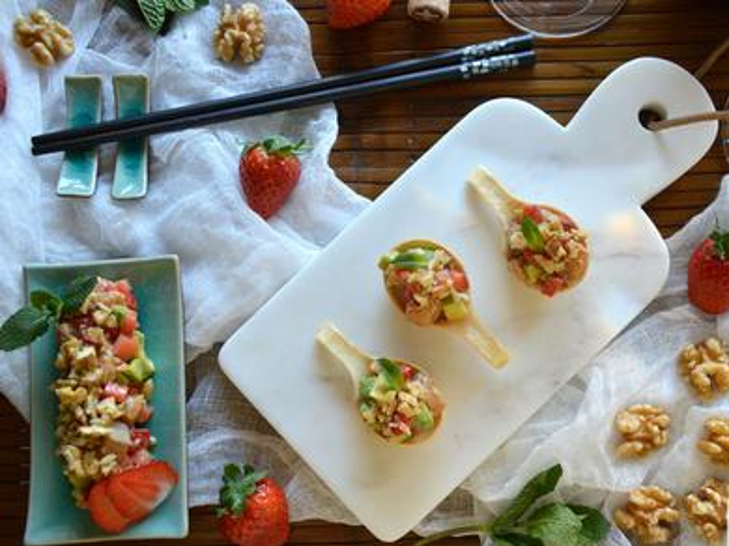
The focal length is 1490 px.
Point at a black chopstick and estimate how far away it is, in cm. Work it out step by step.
Position in the image: (286, 96)
Edge pixels: (32, 144), (529, 43)
Size in the image = √((529 - 32)² + (144 - 43)²) = 507 px
True size ≈ 23.6 cm
Depth = focal length · true size / size in the image = 1490 · 23.6 / 507 = 69.4 cm
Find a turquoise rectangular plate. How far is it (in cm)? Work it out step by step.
Position in the image: (163, 421)
Edge pixels: (85, 541), (137, 260)
Size in the image = √((137 - 85)² + (541 - 260)²) = 286 px
True size ≈ 12.7 cm
Depth = focal length · true size / size in the image = 1490 · 12.7 / 286 = 66.2 cm
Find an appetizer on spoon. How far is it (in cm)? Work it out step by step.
Position in the image: (537, 238)
Edge pixels: (475, 171), (576, 283)
Size in the image = √((576 - 475)² + (283 - 171)²) = 151 px
True size ≈ 6.8 cm
Depth = focal length · true size / size in the image = 1490 · 6.8 / 151 = 67.1 cm
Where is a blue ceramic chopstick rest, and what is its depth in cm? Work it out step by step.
Position in the image: (135, 146)
Edge pixels: (128, 199), (131, 75)
Size in the image = √((131 - 128)² + (199 - 75)²) = 124 px
True size ≈ 5.7 cm
Depth = focal length · true size / size in the image = 1490 · 5.7 / 124 = 68.5 cm
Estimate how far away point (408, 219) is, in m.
0.69
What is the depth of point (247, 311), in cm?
68.2
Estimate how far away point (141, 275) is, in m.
0.67
